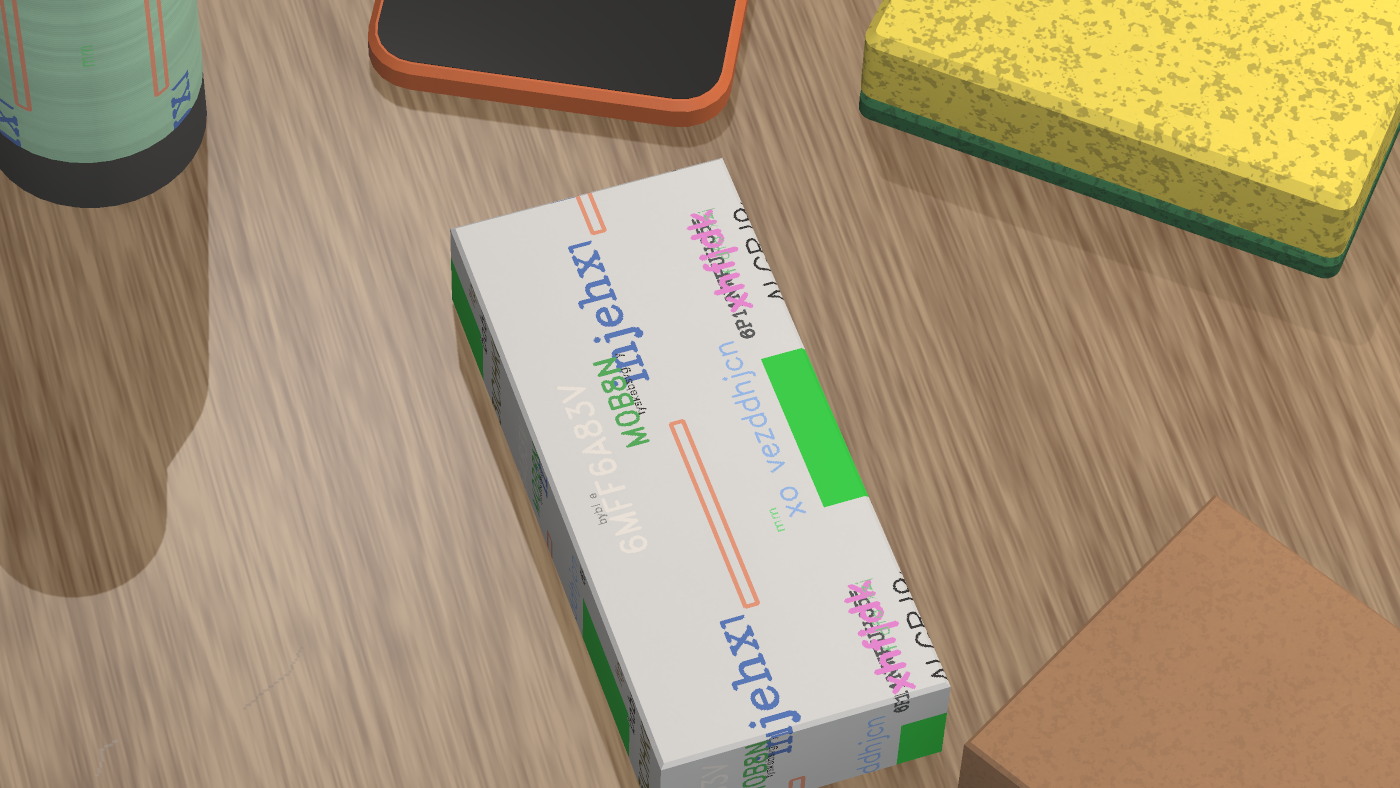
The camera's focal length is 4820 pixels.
From the look of it, the box at pixel (696, 489) is 34.9 inches from the camera.
The actual distance between the box at pixel (696, 489) and point (1113, 160) is close to 4.7 inches.
From where the picture was taken, point (679, 364) is about 35.5 inches away.
Seen from the camera, point (202, 664) lies at a depth of 35.1 inches.
